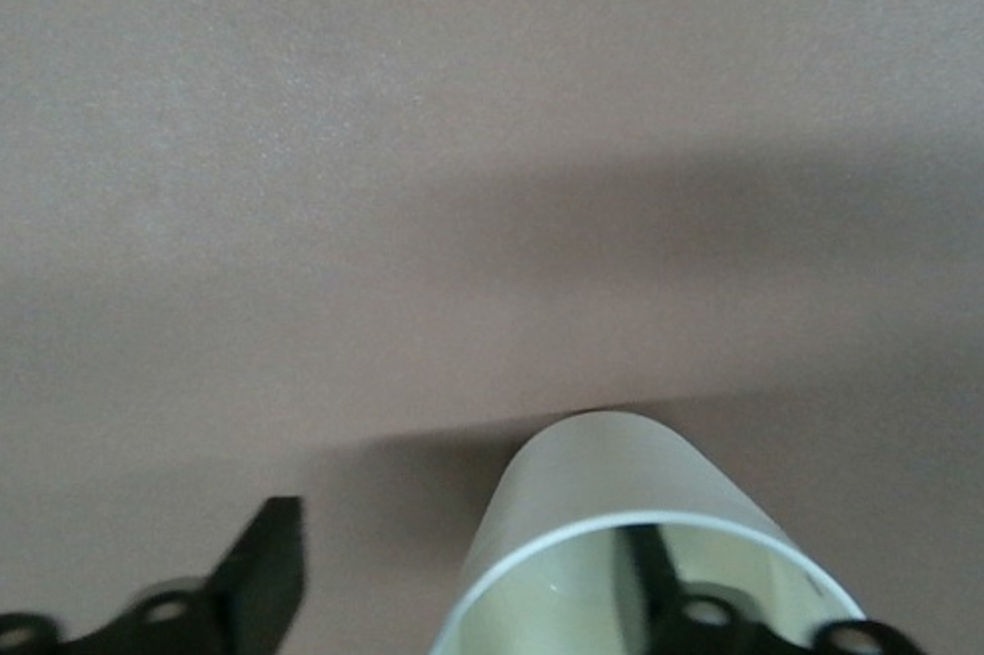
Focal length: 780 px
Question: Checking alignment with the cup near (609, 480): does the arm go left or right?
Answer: It's right for the cup near (609, 480).

